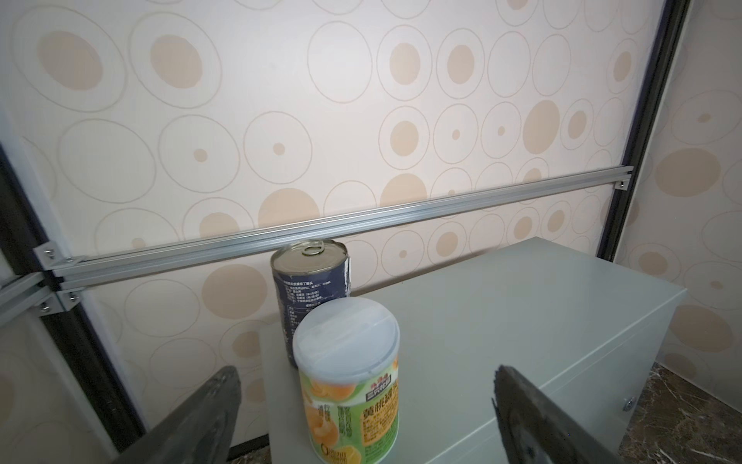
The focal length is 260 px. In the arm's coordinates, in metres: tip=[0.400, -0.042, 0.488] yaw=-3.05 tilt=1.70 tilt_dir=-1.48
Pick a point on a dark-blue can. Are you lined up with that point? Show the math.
Dark-blue can: pixel (310, 266)
Spot straight below the gripper: below the image
Error right in the image ≈ -0.051 m
Error up in the image ≈ 0.137 m
Image right, in the arm's axes = (cos(yaw), sin(yaw)) = (cos(-3.05), sin(-3.05)) = (-0.996, -0.091)
Image up, in the arm's axes = (-sin(yaw), cos(yaw)) = (0.091, -0.996)
Move = error right · image right + error up · image up = -0.051 · (-0.996, -0.091) + 0.137 · (0.091, -0.996) = (0.063, -0.132) m
New position = tip + move = (0.400, -0.042) + (0.063, -0.132) = (0.463, -0.174) m
Length of the move = √(0.063² + (-0.132)²) = 0.146 m
Lined up (within 0.02 m)? 0.146 ≥ 0.02, so no
